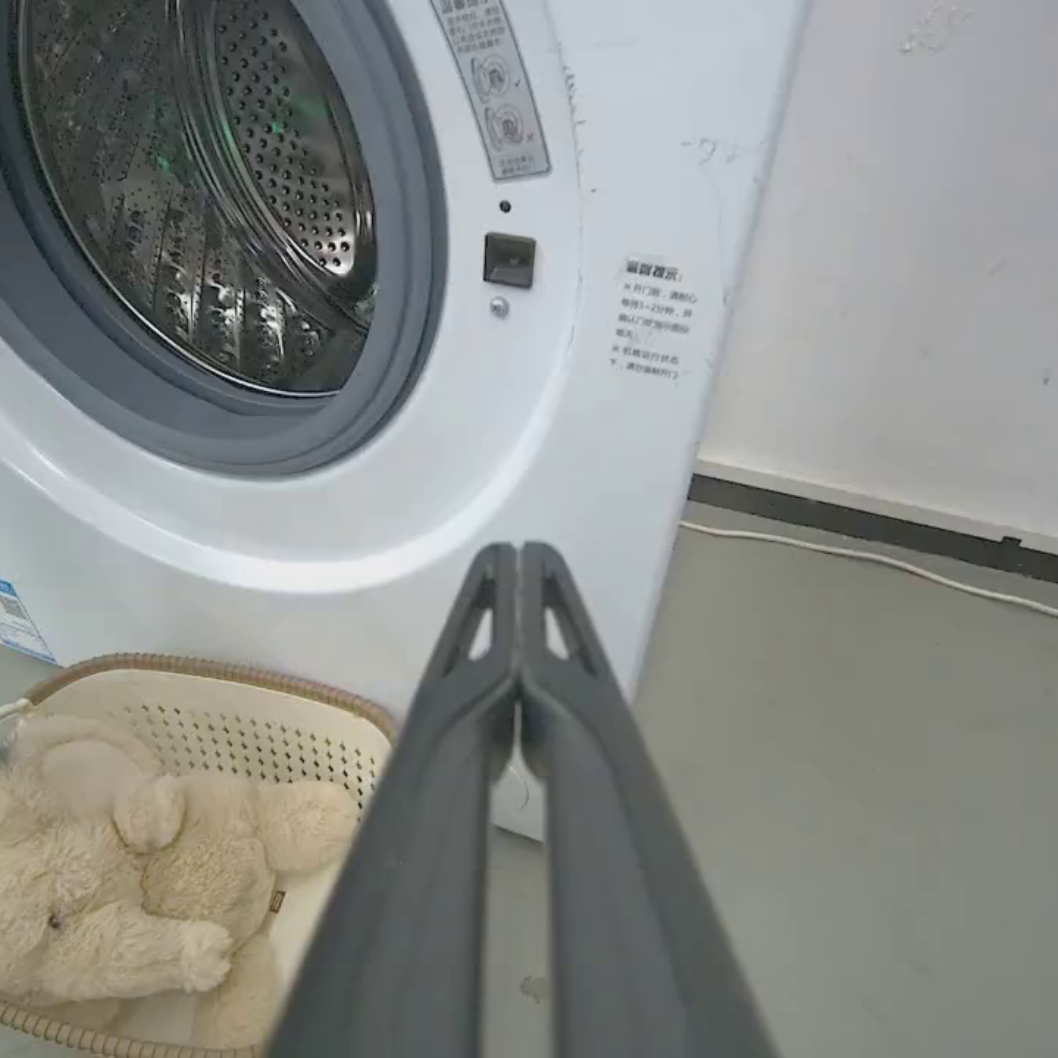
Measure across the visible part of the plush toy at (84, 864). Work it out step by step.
Physical span ≈ 16.5 cm
Edges: (72, 718), (96, 999)
Span in pixels = sqrt((96 - 72)^2 + (999 - 718)^2) = 282 px
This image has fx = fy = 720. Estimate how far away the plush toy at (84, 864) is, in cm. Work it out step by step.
Distance = focal length * physical span / span in pixels = 720 * 16.5 / 282 = 42.1 cm
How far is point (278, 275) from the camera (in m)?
0.469
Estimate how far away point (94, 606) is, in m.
0.588
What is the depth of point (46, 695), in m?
0.522
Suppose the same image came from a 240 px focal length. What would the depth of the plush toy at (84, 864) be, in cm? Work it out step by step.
Distance = focal length * physical span / span in pixels = 240 * 16.5 / 282 = 14.0 cm
